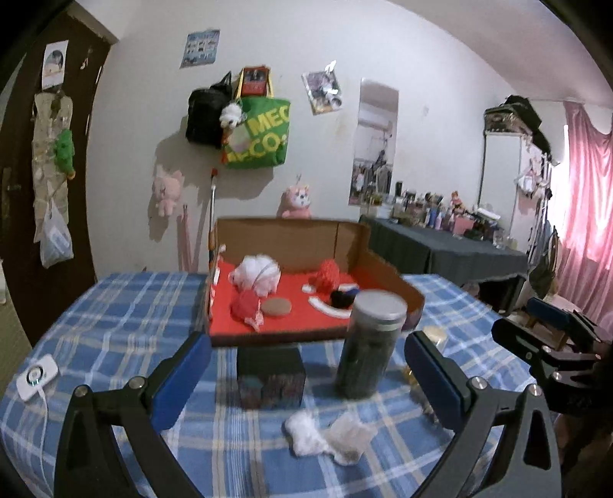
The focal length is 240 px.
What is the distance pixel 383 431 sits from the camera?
0.205 metres

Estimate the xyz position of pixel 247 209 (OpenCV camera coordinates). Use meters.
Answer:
(-0.345, -0.325, 1.302)

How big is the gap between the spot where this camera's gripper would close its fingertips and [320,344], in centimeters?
21.4

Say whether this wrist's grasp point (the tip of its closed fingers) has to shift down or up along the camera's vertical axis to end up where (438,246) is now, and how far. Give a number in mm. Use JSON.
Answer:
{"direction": "up", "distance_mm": 120}

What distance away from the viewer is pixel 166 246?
1.249 metres

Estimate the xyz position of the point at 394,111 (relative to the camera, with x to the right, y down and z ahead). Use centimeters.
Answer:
(58.7, -103.7, 125.2)

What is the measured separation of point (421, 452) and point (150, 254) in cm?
156.0

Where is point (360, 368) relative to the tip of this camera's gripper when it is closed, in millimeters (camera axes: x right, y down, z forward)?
(58, 76, 102)

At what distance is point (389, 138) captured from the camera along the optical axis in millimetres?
1321

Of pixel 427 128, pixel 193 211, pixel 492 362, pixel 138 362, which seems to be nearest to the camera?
pixel 138 362

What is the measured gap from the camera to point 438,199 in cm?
140.6

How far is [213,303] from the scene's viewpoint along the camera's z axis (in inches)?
14.23

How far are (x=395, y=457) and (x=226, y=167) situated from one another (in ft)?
4.488

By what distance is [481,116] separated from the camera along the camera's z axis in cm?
137.4

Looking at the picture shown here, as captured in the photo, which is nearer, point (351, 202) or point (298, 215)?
point (298, 215)

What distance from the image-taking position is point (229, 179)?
1.209 m

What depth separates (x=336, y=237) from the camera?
0.569 m

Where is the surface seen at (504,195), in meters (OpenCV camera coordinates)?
(1.633, -0.584, 1.373)

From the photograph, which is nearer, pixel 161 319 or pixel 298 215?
pixel 161 319

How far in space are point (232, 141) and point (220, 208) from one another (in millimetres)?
409

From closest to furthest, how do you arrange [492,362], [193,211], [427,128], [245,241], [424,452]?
[424,452]
[492,362]
[245,241]
[193,211]
[427,128]

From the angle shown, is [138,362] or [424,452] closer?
[424,452]

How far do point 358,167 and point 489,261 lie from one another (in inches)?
38.09

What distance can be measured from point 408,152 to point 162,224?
1.662m

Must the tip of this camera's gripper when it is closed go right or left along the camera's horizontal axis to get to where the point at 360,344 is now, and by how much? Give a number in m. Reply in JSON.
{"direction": "right", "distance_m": 0.054}

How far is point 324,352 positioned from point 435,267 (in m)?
0.784

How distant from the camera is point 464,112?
1336mm
